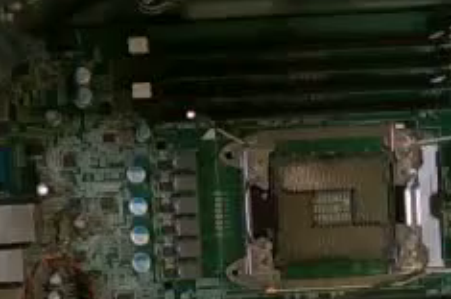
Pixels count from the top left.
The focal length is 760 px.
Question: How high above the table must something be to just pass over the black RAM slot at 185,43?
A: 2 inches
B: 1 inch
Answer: B

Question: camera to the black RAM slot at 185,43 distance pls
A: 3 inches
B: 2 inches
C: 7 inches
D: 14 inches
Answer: D

